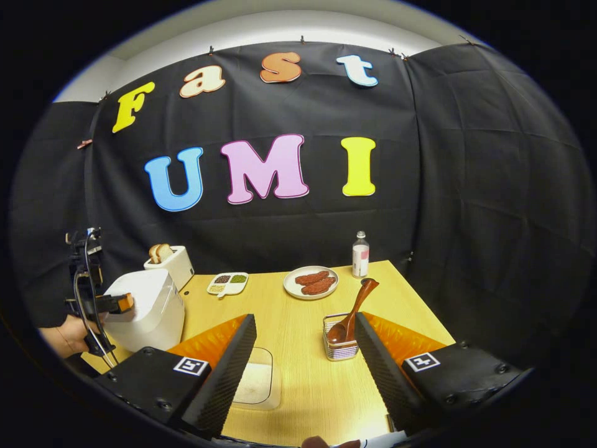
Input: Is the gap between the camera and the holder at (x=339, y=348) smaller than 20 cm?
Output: nope
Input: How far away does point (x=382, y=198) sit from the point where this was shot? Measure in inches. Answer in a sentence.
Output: Point (x=382, y=198) sits 35.5 in from the camera.
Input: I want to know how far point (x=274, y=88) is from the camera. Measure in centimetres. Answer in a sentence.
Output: Point (x=274, y=88) lies at roughly 73.2 cm from the camera.
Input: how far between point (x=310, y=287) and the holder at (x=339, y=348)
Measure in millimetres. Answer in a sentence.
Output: The straight-line distance between point (x=310, y=287) and the holder at (x=339, y=348) is 337 mm.
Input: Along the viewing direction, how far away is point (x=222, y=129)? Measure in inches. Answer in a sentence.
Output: Along the camera's viewing axis, point (x=222, y=129) is 29.5 in out.
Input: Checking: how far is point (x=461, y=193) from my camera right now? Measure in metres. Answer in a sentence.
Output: The estimated depth of point (x=461, y=193) from the camera is 0.671 m.
